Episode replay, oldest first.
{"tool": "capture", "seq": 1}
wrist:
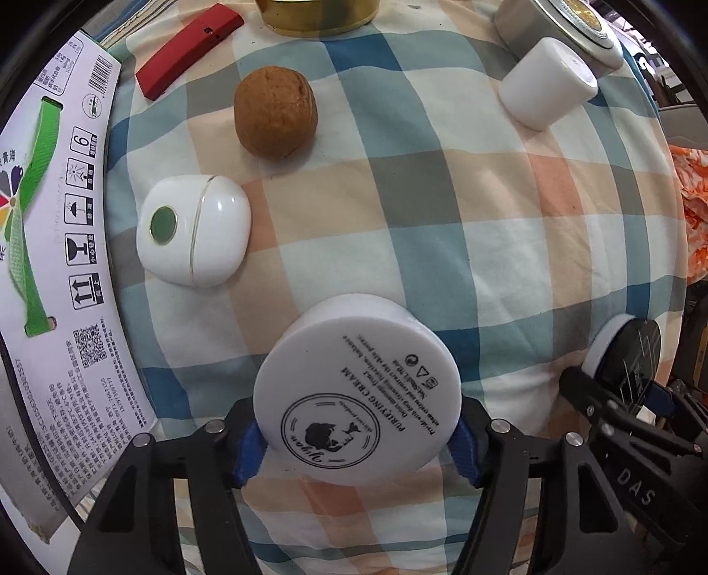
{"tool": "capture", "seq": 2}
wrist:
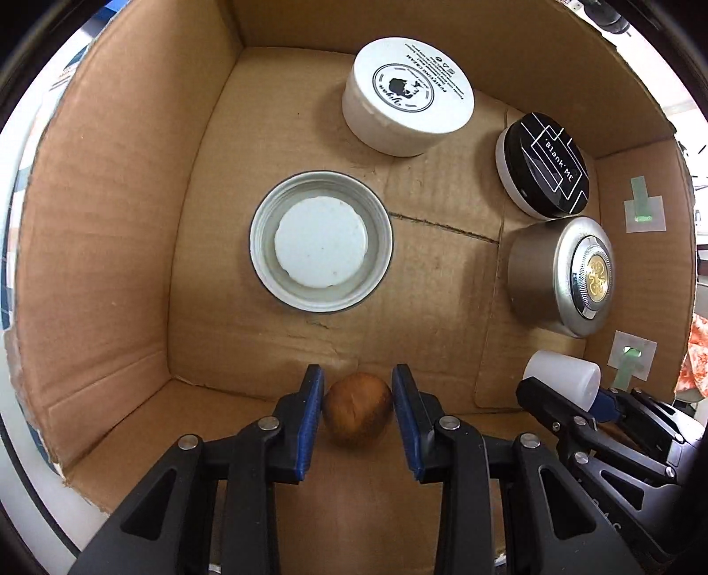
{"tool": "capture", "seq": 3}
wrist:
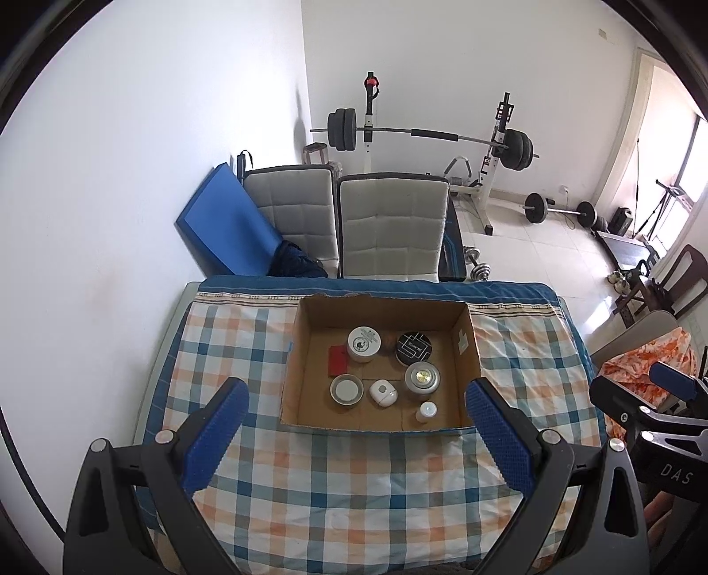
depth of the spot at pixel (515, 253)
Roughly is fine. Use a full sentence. In this image, the depth of the spot at pixel (515, 253) is roughly 181 cm.
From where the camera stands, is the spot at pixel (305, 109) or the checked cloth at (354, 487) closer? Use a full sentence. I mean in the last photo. Of the checked cloth at (354, 487) and the spot at pixel (305, 109), the one nearer the lens is the checked cloth at (354, 487).
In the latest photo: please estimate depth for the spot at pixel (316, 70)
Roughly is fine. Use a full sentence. Looking through the camera, the spot at pixel (316, 70) is about 151 cm away.
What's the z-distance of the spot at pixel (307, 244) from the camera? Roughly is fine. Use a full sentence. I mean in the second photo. From the lens, the spot at pixel (307, 244) is about 12 cm away.
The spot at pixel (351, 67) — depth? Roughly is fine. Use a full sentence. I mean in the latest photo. The distance between the lens and the spot at pixel (351, 67) is 147 cm.
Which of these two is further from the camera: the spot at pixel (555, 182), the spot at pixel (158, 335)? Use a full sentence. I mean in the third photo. From the camera's viewpoint, the farther of the spot at pixel (555, 182) and the spot at pixel (158, 335) is the spot at pixel (555, 182).
